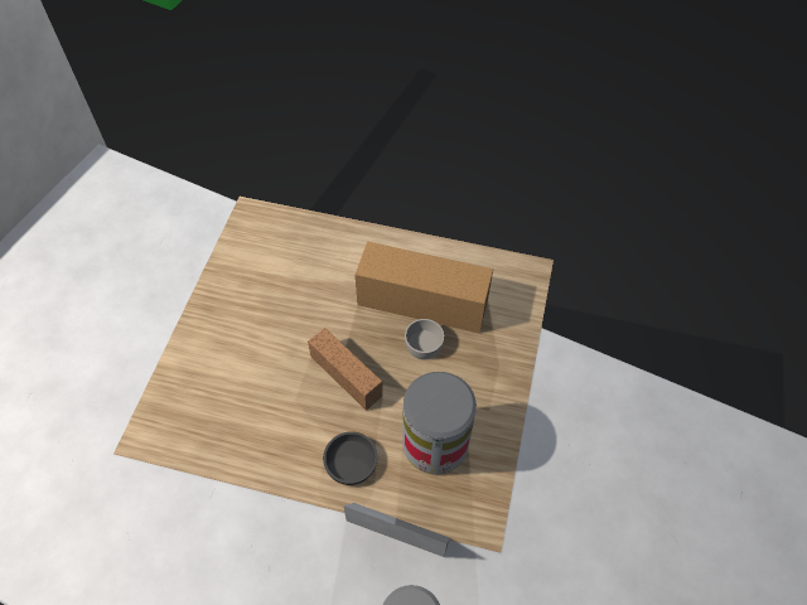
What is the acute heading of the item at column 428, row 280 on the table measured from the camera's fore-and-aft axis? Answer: 76°
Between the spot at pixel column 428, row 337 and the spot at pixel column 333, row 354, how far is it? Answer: 13 cm
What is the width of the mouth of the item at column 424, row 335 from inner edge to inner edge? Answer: 4 cm
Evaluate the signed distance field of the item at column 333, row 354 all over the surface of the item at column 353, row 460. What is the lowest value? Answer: 3 cm
